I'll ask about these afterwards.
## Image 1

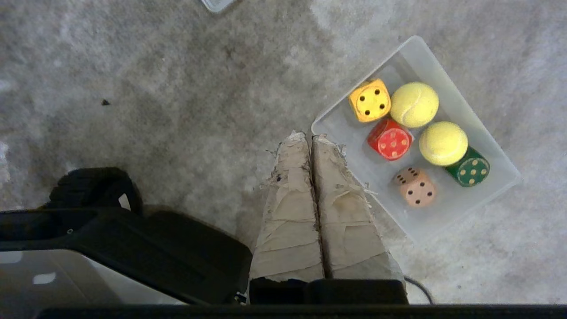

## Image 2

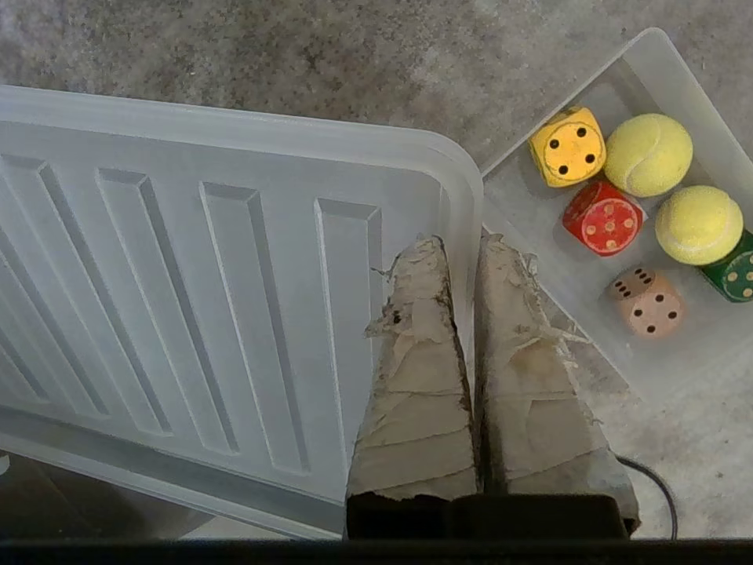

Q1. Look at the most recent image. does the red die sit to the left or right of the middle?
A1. Right

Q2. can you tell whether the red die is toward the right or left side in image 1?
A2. Right

